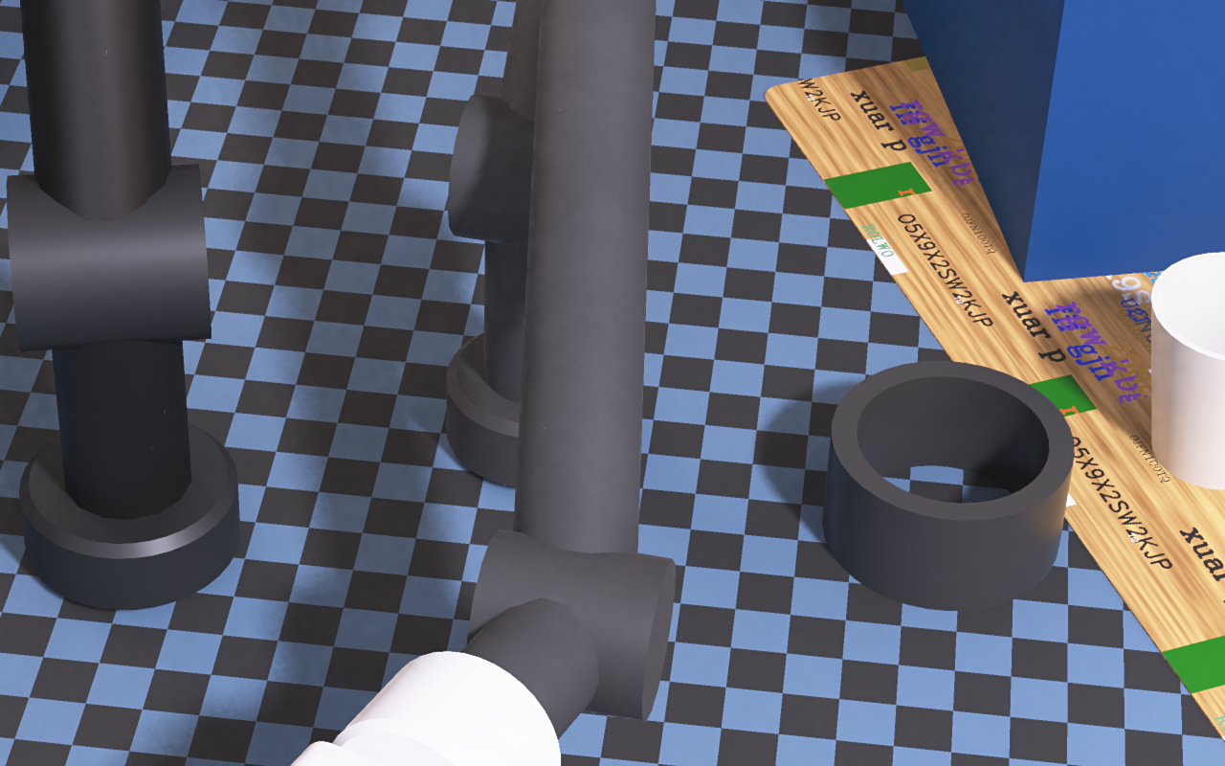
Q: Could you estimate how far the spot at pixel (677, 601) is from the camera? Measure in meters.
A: 1.27
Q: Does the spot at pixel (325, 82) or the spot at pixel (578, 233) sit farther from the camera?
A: spot at pixel (325, 82)
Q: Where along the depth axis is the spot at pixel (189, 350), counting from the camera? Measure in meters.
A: 1.37
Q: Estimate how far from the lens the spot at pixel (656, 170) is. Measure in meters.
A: 1.48
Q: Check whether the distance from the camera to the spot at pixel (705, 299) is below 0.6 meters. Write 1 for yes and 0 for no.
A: 0
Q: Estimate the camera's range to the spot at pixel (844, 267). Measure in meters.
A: 1.43
